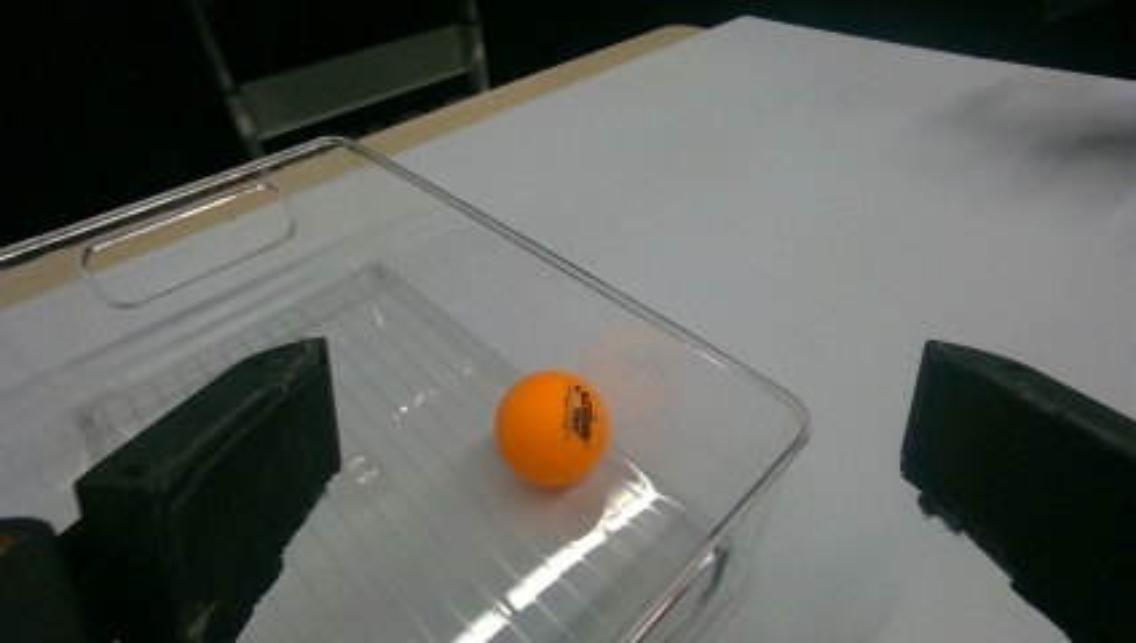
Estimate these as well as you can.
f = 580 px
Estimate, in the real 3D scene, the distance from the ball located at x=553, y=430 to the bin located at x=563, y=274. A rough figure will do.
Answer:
They're about 5 centimetres apart.
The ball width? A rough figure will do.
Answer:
I'd put it at 4 centimetres.
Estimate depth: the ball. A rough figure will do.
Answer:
Roughly 19 centimetres.
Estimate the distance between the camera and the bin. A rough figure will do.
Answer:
It's 20 centimetres away.
